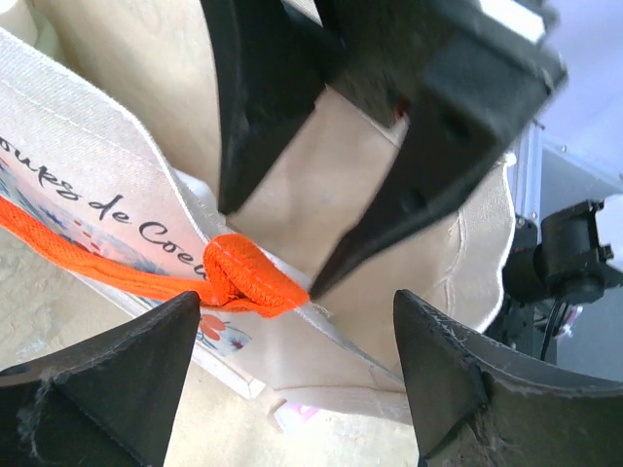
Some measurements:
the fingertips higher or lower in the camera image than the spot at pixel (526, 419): higher
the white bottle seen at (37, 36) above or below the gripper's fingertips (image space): above
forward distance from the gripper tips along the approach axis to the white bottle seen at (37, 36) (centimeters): 18.1
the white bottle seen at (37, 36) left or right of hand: left
